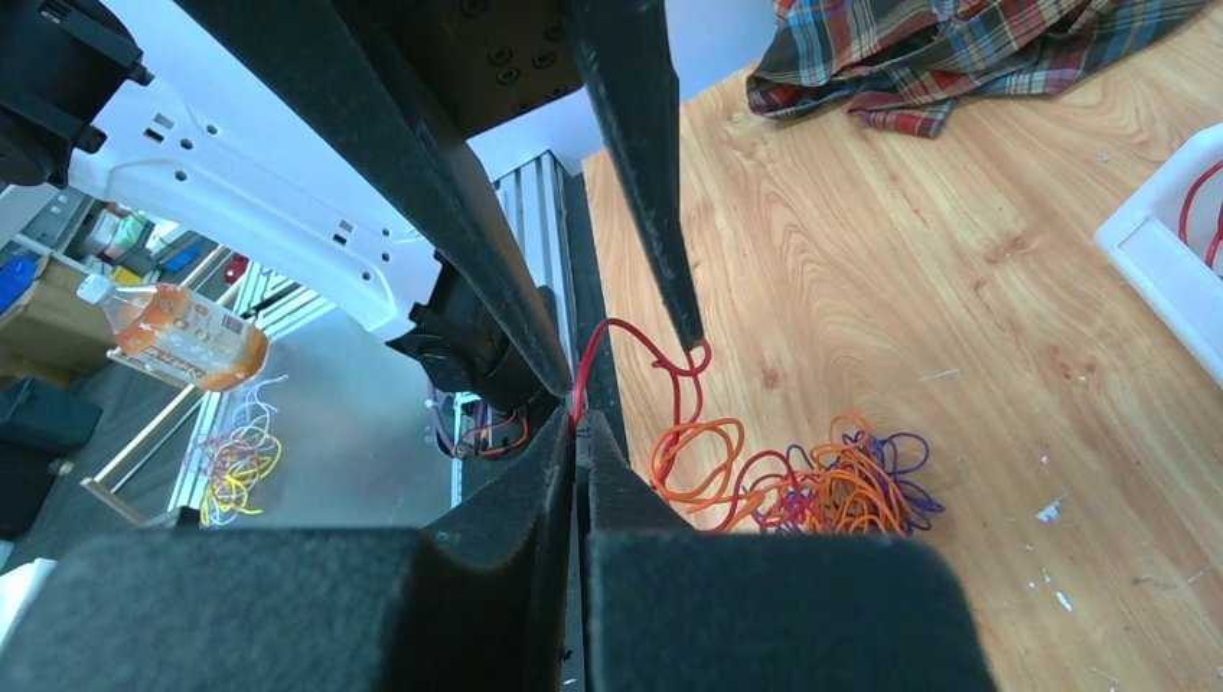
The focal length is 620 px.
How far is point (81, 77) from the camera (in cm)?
30.7
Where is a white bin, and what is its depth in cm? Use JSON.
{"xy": [1161, 265], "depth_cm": 30.5}
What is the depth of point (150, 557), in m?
0.033
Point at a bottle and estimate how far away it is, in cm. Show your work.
Position in the image: (176, 330)
Endpoints: (151, 364), (188, 290)
Apparent size = √((188 - 151)² + (364 - 290)²) = 83 px
Actual size ≈ 9.6 cm
Depth = focal length · actual size / apparent size = 620 · 9.6 / 83 = 71.7 cm
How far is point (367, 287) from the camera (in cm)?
39.5
